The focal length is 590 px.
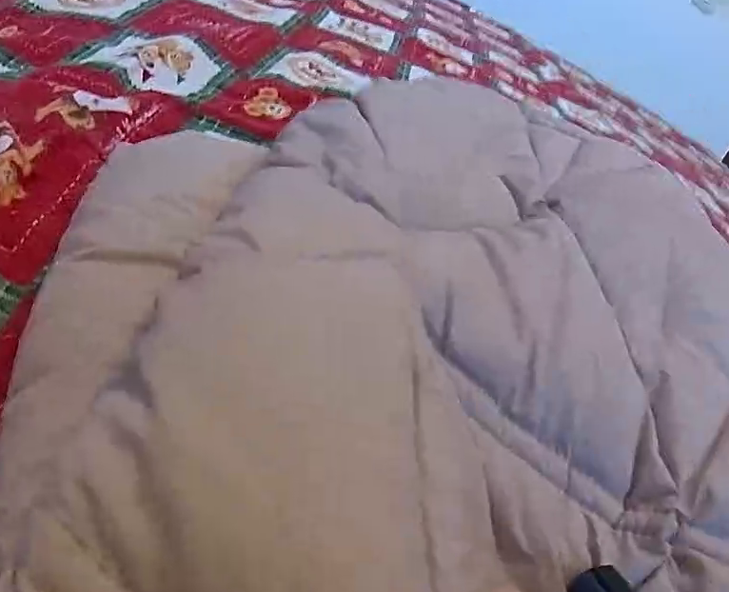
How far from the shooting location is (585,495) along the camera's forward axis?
0.358 ft

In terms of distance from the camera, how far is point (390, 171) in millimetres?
162

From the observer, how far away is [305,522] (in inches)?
3.23

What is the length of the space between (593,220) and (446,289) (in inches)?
2.52

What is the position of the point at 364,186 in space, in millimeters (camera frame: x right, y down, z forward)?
(0, -29, 155)

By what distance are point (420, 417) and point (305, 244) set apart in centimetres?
4.7

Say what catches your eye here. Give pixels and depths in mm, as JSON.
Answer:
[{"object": "big padded coat", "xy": [420, 365], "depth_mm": 115}]

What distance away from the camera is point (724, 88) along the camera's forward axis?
75.78 inches

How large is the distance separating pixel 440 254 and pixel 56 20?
348 mm

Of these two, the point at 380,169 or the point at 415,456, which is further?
the point at 380,169

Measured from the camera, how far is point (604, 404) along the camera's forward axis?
0.390ft

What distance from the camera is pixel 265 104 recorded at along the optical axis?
33.4cm

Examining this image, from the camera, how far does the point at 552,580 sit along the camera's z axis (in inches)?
3.75

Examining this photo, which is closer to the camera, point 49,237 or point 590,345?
point 590,345

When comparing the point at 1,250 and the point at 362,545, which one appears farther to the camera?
the point at 1,250

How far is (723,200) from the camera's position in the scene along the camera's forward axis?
0.772 m

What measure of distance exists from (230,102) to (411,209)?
0.686 feet

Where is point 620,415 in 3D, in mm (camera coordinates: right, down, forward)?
(56, 24, 118)
